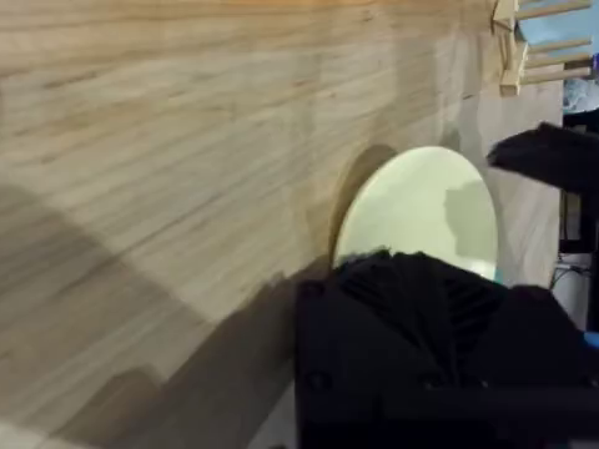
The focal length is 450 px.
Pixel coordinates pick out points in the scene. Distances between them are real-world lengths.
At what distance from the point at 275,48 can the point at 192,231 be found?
0.07m

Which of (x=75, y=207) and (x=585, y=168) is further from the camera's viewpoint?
(x=585, y=168)

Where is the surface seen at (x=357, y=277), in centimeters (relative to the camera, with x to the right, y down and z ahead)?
(2.2, 2.0, 17.1)

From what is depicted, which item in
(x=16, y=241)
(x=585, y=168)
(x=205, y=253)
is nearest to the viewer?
(x=16, y=241)

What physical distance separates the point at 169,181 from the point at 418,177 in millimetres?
121

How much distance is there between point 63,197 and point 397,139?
0.613ft

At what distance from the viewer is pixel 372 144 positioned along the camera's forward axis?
217 mm

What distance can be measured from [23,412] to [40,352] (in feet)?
0.04

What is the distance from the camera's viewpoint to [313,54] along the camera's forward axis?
17.5 cm

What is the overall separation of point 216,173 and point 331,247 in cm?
7.0

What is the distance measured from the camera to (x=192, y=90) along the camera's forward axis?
125 mm

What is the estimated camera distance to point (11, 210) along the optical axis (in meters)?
0.09

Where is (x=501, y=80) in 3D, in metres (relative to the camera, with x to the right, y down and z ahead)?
(0.196, -0.140, 0.450)

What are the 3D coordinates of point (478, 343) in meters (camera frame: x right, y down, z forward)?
(0.056, 0.038, 0.145)

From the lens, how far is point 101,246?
104mm

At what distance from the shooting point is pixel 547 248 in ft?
2.83

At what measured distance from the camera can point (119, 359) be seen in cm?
10.9

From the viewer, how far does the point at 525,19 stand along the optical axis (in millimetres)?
415

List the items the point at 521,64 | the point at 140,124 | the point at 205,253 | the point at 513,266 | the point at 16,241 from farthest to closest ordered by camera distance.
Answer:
the point at 513,266 → the point at 521,64 → the point at 205,253 → the point at 140,124 → the point at 16,241

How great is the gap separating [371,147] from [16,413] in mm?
169

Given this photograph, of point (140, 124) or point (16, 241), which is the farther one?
point (140, 124)

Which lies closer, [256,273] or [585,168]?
[256,273]

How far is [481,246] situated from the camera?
0.22m
